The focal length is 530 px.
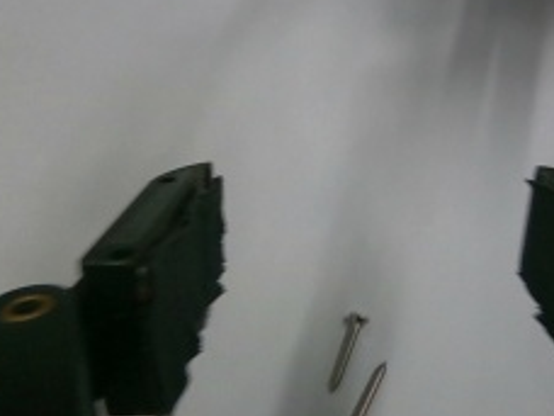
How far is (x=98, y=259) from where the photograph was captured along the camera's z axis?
72 millimetres

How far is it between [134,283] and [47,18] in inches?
7.55

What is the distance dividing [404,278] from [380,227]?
2.0 centimetres

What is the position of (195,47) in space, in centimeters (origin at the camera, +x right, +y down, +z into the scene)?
(-3.3, -6.7, 22.0)

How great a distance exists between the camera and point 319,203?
192mm

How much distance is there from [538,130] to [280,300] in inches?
5.06

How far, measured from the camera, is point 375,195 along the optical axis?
0.195 meters

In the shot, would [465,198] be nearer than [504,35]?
Yes

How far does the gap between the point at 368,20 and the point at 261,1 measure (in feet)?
0.160

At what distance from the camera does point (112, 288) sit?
0.232 feet

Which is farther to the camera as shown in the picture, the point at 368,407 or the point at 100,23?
the point at 100,23

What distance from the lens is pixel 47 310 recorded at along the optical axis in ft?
0.230

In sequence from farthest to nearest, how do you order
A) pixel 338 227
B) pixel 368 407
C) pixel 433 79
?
pixel 433 79, pixel 338 227, pixel 368 407

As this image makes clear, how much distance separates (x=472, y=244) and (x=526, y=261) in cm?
9.4

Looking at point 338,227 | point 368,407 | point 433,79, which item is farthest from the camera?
point 433,79

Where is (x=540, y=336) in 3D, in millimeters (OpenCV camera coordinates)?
(90, 44, 173)

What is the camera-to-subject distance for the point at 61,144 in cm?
19.8

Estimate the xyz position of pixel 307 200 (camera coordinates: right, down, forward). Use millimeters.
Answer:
(11, -3, 192)

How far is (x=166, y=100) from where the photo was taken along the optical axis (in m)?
0.208

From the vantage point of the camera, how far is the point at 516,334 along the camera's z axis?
0.174 metres

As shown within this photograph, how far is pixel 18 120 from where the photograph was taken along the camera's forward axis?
0.201 meters

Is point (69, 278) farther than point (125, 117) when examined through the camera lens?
No

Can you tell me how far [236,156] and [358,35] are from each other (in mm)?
82
